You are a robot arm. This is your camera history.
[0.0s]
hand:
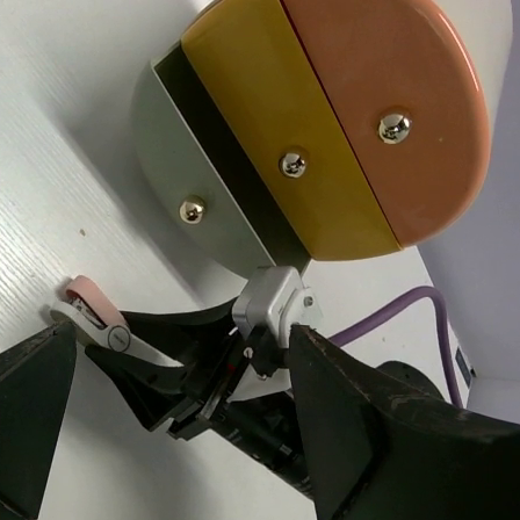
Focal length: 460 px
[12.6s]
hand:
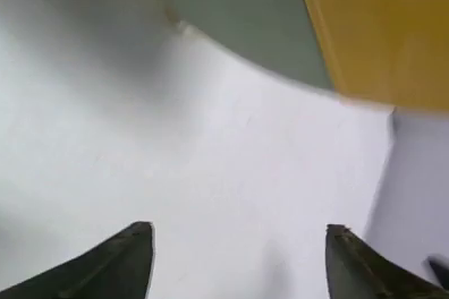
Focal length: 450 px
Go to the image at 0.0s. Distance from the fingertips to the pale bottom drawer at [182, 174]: twenty-three centimetres.
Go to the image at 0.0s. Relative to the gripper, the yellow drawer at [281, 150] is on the right.
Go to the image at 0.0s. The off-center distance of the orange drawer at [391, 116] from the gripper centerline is twelve centimetres to the right.
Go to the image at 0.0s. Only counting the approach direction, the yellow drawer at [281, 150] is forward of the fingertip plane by twenty-one centimetres.
